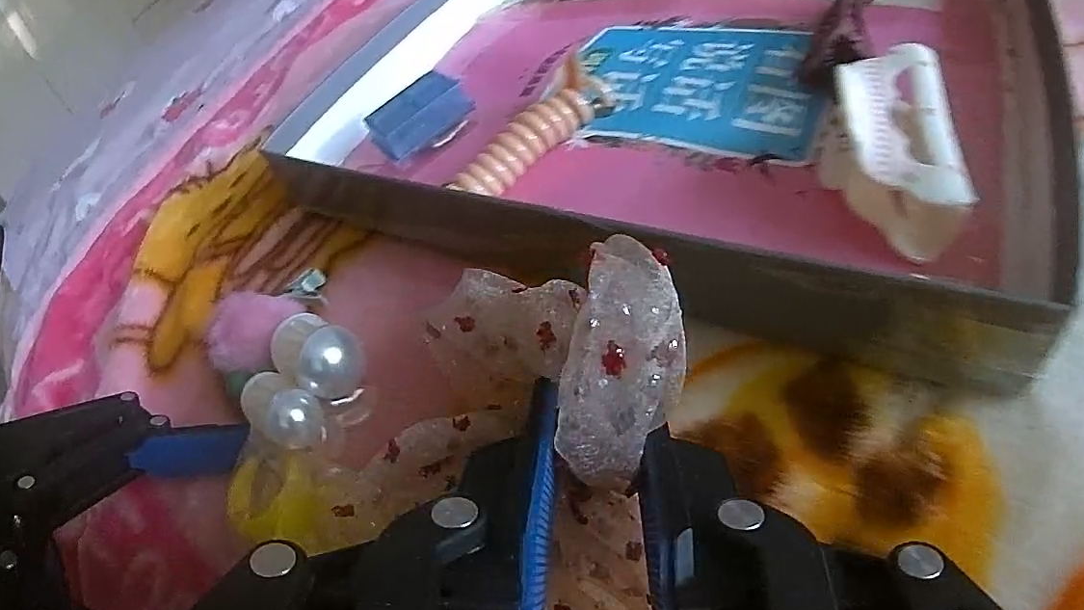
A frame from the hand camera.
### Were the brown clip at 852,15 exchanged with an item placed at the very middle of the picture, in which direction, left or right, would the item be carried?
right

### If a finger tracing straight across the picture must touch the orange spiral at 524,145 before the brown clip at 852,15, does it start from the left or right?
left

